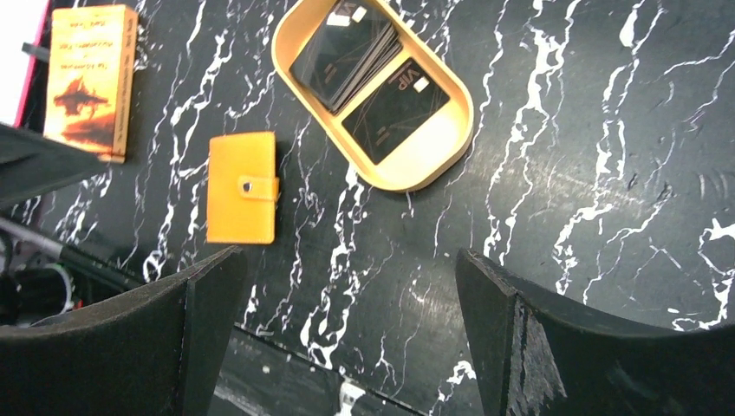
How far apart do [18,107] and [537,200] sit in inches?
23.39

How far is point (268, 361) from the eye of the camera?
366 mm

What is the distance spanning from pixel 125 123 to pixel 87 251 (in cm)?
16.1

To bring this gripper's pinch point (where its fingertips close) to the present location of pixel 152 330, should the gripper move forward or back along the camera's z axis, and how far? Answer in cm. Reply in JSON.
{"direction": "back", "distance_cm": 6.6}

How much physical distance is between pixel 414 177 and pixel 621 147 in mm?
156

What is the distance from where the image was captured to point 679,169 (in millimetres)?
265

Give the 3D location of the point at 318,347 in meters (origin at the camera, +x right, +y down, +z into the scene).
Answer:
(-0.046, 0.126, 0.348)

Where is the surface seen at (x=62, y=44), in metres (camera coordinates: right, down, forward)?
(-0.360, -0.197, 0.439)

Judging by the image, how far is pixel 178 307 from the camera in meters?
0.095

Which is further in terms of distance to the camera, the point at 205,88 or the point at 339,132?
the point at 205,88

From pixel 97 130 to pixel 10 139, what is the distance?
23.9 centimetres

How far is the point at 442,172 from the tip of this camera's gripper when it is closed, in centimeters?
16.8

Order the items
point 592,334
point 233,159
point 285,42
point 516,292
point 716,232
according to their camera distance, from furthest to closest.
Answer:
1. point 233,159
2. point 285,42
3. point 716,232
4. point 516,292
5. point 592,334

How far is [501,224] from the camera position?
0.991 ft

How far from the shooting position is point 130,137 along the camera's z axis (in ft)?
1.417

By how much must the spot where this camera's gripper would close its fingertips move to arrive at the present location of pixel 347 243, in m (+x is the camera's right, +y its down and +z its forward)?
(-0.011, 0.011, 0.193)

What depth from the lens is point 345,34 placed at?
32.1 cm

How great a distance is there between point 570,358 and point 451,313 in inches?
9.99

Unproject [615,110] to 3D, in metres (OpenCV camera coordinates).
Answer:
(0.186, -0.076, 0.279)

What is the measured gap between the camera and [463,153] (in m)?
0.298

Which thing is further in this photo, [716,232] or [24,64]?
[24,64]

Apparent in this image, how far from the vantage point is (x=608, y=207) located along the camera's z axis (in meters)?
0.279

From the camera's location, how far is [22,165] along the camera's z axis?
217mm

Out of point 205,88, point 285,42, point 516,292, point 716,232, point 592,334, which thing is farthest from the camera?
point 205,88

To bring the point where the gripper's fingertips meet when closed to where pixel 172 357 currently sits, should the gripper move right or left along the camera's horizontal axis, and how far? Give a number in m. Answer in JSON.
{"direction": "left", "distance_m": 0.040}

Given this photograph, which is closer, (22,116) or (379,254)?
(379,254)

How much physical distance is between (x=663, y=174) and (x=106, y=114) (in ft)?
1.762
